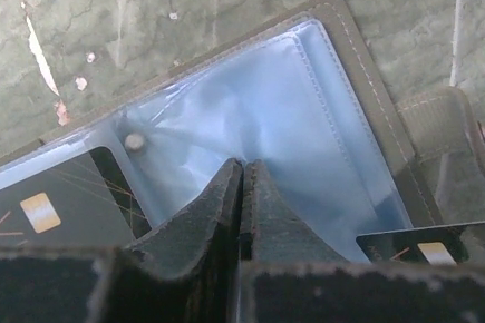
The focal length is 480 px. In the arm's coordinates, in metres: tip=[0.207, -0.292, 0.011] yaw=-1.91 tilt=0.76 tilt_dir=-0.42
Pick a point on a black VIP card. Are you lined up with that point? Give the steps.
Black VIP card: pixel (70, 205)
Going straight down, the gripper lands at: (244, 163)
Error right in the image ≈ -0.052 m
Error up in the image ≈ -0.010 m
Image right, in the arm's axes = (cos(yaw), sin(yaw)) = (cos(-1.91), sin(-1.91)) = (-0.333, -0.943)
Image up, in the arm's axes = (-sin(yaw), cos(yaw)) = (0.943, -0.333)
Move = error right * image right + error up * image up = -0.052 * (-0.333, -0.943) + (-0.010) * (0.943, -0.333) = (0.008, 0.052) m
Goal = tip + move = (0.207, -0.292) + (0.008, 0.052) = (0.215, -0.240) m
Distance to move = sqrt(0.008^2 + 0.052^2) = 0.053 m
Lined up (within 0.02 m)? 0.053 >= 0.02, so no
